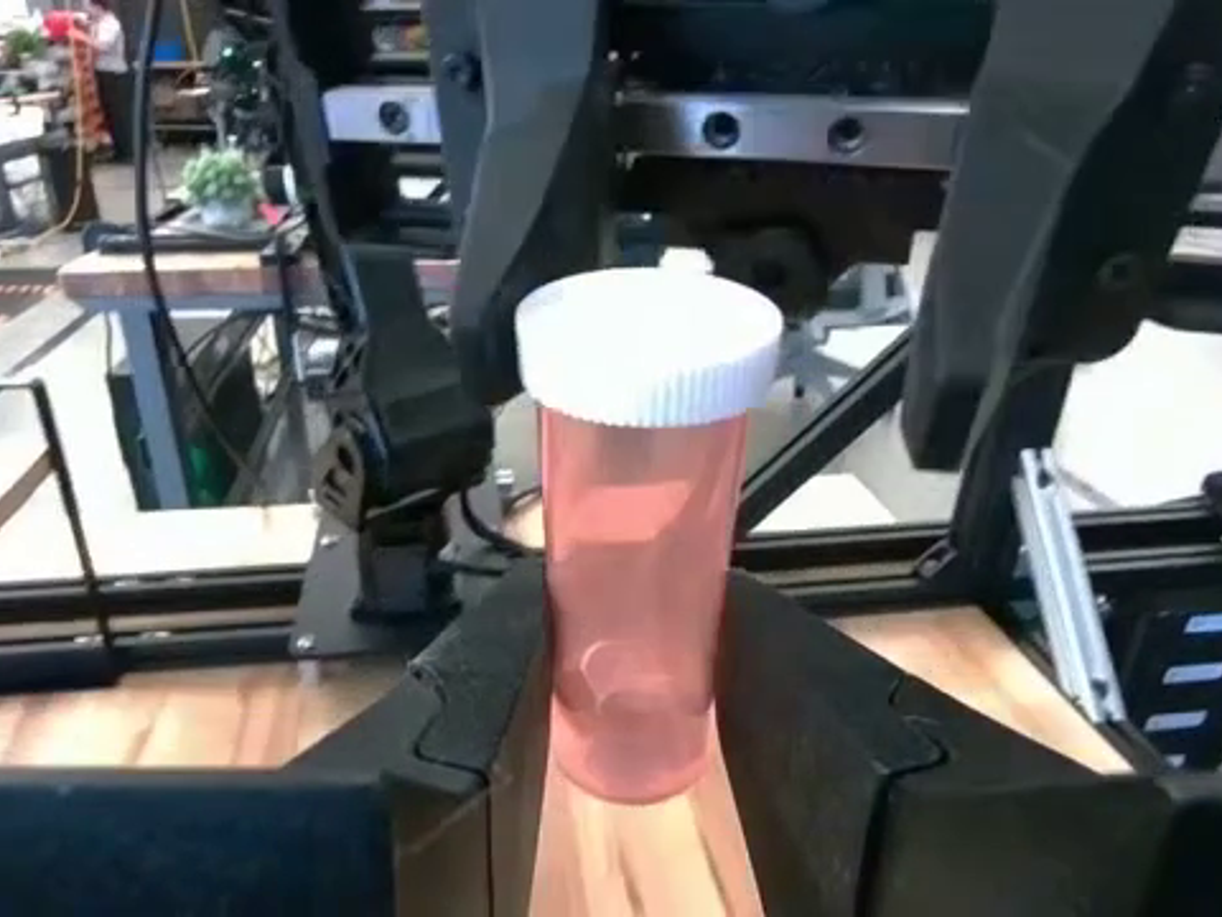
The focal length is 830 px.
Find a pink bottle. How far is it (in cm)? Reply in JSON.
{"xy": [645, 340], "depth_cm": 8.1}
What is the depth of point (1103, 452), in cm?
228.5
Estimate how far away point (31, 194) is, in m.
4.560
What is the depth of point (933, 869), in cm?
5.5
